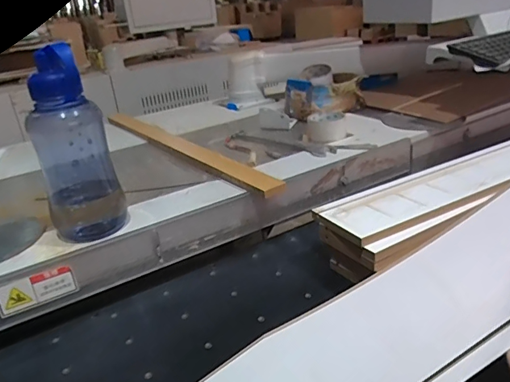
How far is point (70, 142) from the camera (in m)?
0.61
